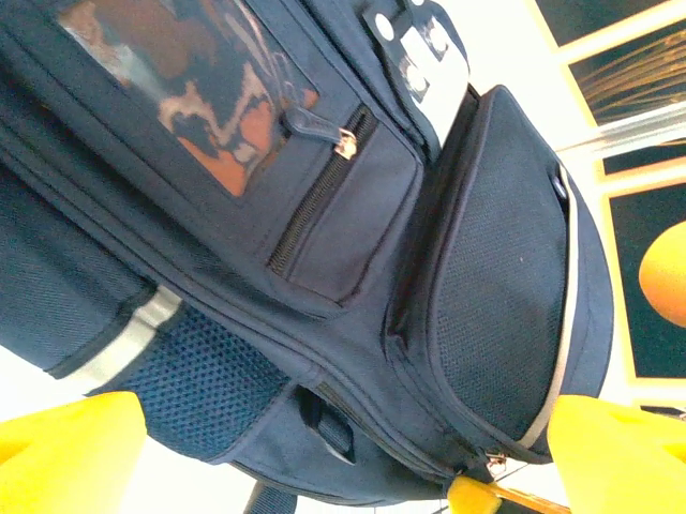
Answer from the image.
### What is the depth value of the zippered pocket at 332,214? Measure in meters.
0.188 m.

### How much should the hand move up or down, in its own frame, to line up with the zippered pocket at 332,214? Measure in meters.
Up 0.007 m.

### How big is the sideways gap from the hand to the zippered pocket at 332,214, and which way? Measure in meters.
Left 0.006 m.

